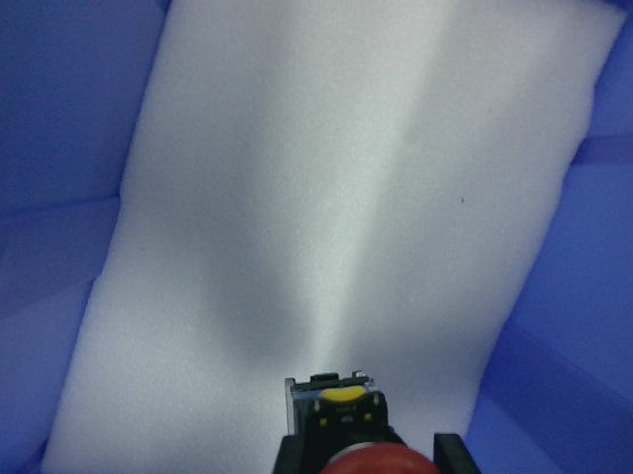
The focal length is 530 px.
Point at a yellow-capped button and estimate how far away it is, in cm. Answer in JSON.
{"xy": [344, 394], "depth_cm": 17.3}
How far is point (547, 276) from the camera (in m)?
0.218
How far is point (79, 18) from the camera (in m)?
0.134
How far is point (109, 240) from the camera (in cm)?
20.9
